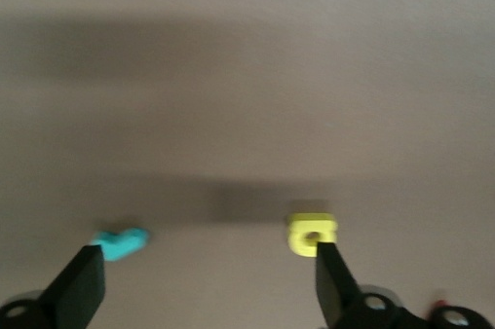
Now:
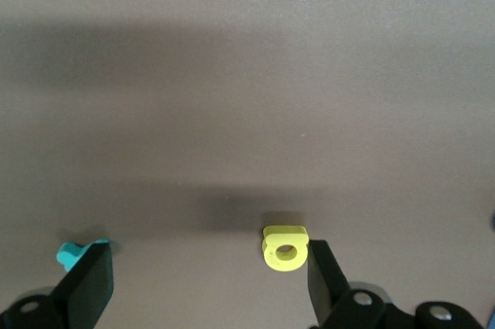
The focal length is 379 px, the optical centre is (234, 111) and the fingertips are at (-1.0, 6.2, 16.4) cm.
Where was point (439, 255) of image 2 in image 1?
[462, 240]
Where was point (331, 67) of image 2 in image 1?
[354, 58]
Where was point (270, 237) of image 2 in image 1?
[294, 224]
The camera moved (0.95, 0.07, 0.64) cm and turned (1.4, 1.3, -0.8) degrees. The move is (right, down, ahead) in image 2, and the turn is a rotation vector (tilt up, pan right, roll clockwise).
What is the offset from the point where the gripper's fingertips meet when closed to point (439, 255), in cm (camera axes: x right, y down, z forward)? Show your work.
Same point in image 1: (462, 240)
Lens distortion: small, but the shift is too small to rely on once the turn is undone
Depth by eye: about 22.3 cm
Right of the camera: about 12.2 cm
Down from the camera: about 8.6 cm
Offset = (right, down, depth) - fingertips = (12.2, 8.6, 22.3) - (-1.0, 6.2, 16.4) = (13.2, 2.4, 5.9) cm
Between the fingers? no
